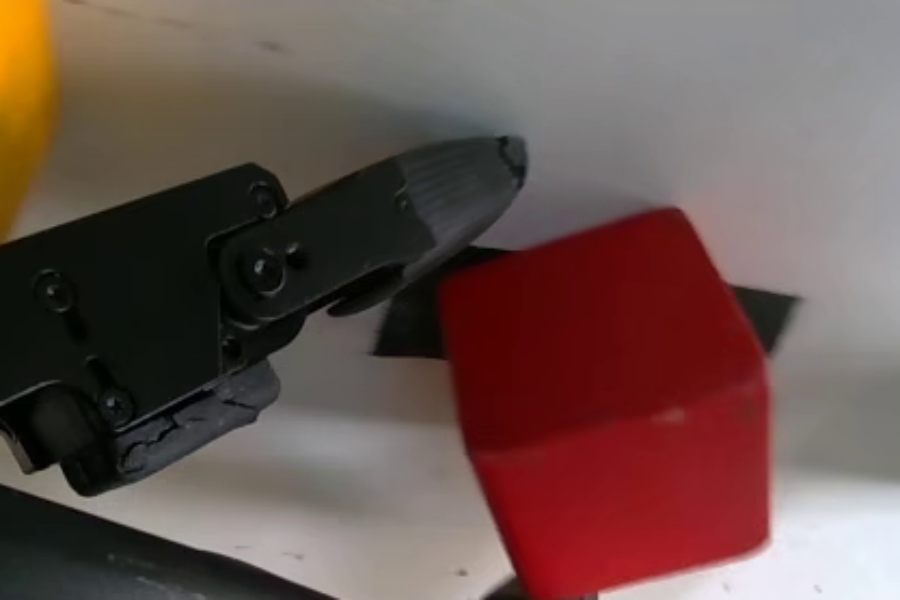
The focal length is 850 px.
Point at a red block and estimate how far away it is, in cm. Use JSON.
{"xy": [605, 355], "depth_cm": 13.7}
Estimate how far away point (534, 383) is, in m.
0.139
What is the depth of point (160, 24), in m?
0.129
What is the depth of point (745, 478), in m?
0.138
